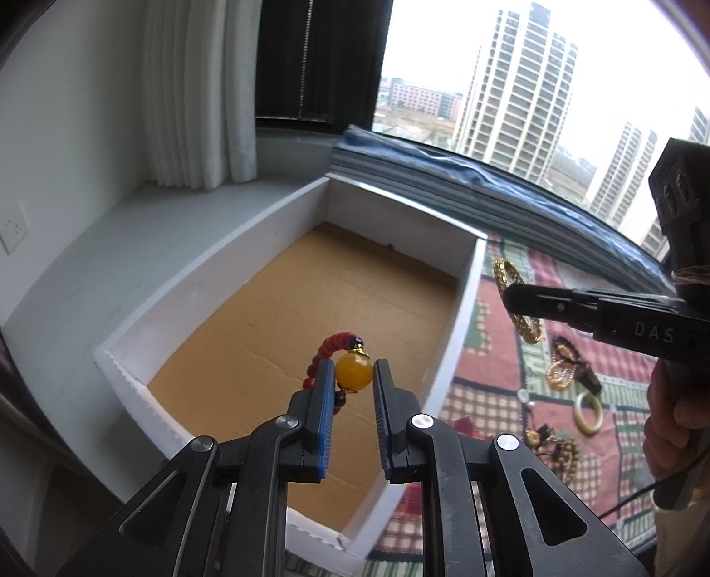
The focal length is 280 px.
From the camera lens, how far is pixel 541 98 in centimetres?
51.3

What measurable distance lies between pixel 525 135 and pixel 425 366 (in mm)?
717

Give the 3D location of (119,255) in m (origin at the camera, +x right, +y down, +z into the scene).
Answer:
(-0.503, -0.076, 0.439)

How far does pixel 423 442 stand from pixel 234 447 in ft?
0.188

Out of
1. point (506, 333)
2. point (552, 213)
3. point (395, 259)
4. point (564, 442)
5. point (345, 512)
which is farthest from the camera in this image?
point (552, 213)

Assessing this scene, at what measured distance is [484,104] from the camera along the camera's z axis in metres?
0.592

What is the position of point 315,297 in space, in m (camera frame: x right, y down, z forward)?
(-0.058, 0.014, 0.416)

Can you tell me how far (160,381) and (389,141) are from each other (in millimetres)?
700

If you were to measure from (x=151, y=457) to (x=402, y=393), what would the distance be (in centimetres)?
30.9

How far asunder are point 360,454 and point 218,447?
244 mm

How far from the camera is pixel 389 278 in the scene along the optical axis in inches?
18.43

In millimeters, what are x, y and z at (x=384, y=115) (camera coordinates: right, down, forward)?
(84, -497, 694)

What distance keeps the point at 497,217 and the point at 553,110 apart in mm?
403

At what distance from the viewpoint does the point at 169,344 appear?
0.967ft

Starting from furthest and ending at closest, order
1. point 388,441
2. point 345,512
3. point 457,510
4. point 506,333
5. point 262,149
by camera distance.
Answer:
point 262,149, point 506,333, point 345,512, point 388,441, point 457,510

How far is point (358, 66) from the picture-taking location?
0.576m

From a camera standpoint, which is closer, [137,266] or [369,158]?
[137,266]

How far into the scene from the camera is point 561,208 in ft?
1.945

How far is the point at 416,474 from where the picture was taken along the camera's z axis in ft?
0.215

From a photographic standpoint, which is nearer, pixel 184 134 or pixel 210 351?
pixel 210 351

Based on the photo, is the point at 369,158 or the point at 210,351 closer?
the point at 210,351

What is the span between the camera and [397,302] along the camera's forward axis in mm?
433

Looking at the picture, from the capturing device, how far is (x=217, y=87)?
47.6cm
